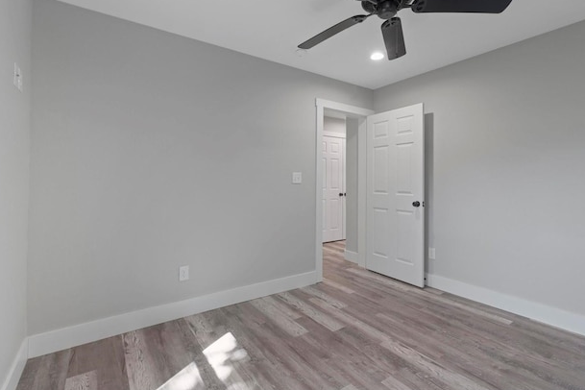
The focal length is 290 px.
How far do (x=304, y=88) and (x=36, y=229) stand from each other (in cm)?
269

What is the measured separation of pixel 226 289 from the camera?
2778 mm

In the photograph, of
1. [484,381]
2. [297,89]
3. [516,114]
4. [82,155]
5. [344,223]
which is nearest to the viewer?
[484,381]

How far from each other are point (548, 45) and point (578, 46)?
0.66 feet

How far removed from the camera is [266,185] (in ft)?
9.88

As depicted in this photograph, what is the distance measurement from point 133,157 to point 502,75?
3362 mm

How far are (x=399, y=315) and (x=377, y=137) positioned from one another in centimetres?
212

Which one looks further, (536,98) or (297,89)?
(297,89)

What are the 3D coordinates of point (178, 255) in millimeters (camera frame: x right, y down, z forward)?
(-986, 517, 2520)

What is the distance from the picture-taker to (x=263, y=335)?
2.23 m

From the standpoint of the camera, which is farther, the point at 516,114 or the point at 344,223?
the point at 344,223

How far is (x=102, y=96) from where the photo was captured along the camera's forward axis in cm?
218

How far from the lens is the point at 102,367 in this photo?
1864 millimetres

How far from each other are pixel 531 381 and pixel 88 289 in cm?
298

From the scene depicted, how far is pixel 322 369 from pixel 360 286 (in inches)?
61.0

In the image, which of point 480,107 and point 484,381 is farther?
point 480,107

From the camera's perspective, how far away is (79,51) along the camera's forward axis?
2.10m

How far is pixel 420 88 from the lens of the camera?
11.0ft

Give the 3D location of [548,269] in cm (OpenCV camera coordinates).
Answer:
(216, 63, 241)

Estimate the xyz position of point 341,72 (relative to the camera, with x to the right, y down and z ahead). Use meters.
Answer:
(0.57, -1.41, 3.30)

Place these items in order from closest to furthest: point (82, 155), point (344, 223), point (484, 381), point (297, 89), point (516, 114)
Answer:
1. point (484, 381)
2. point (82, 155)
3. point (516, 114)
4. point (297, 89)
5. point (344, 223)

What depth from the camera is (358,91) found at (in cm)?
376

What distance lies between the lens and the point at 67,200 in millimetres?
2084
